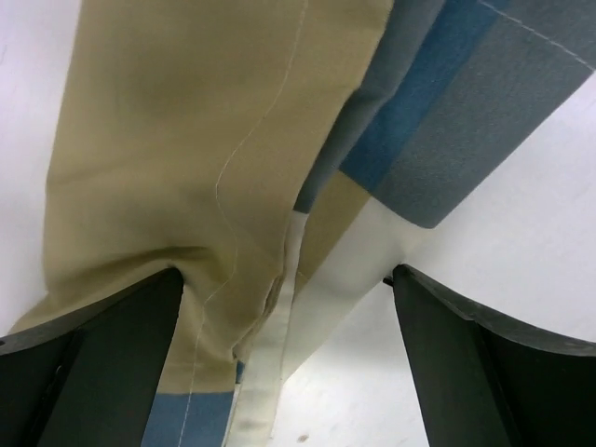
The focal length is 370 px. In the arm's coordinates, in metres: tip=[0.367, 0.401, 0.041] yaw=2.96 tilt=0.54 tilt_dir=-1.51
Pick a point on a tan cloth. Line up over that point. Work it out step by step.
Tan cloth: at (201, 106)
Going straight down, the gripper lands at: (287, 271)
Gap right in the picture: about -0.030 m
Gap up in the picture: about 0.065 m
Picture right, in the arm's axes = (cos(yaw), sin(yaw)) = (cos(2.96), sin(2.96)) = (-0.984, 0.181)
Picture up, in the arm's axes = (-sin(yaw), cos(yaw)) = (-0.181, -0.984)
Move = gap right * picture right + gap up * picture up = -0.030 * (-0.984, 0.181) + 0.065 * (-0.181, -0.984) = (0.018, -0.069) m
Goal = tip + move = (0.367, 0.401) + (0.018, -0.069) = (0.385, 0.332) m
Length of the move = sqrt(0.018^2 + (-0.069)^2) = 0.071 m
Already lined up (within 0.02 m)? 0.071 >= 0.02, so no
